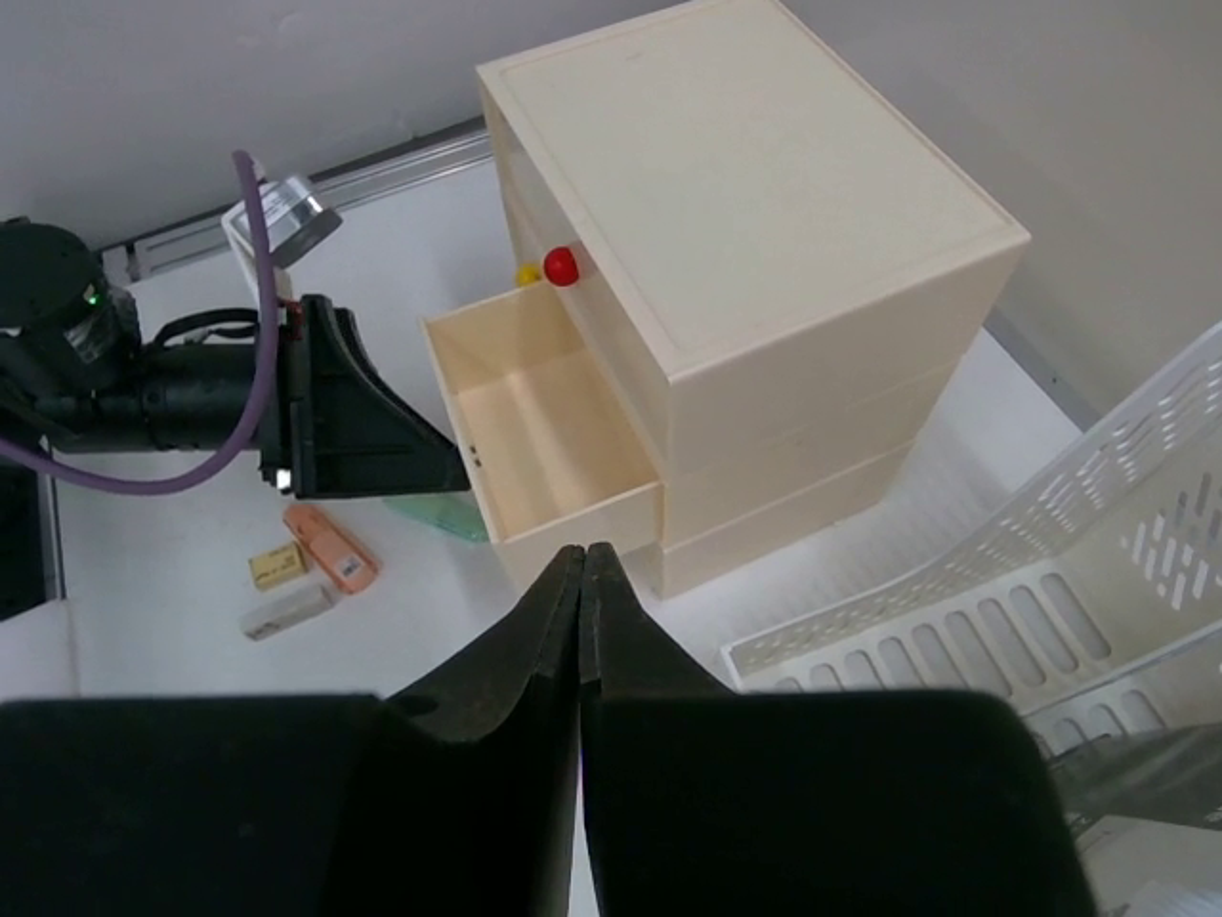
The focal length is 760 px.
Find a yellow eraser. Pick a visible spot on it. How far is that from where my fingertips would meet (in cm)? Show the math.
Where the fingertips would meet: pixel (588, 561), depth ≈ 14.9 cm
Yellow eraser: pixel (281, 564), depth ≈ 50.2 cm
Ahead = object depth - fingertip depth = 50.2 - 14.9 = 35.3 cm
Right of the fingertips ≈ -21.7 cm
Down from the fingertips ≈ 4.8 cm
Straight-line distance = √(ahead² + right² + down²) = √(35.3² + (-21.7)² + 4.8²) = 41.7 cm
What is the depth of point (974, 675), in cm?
45.3
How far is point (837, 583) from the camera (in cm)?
49.1
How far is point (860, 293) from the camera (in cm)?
30.0
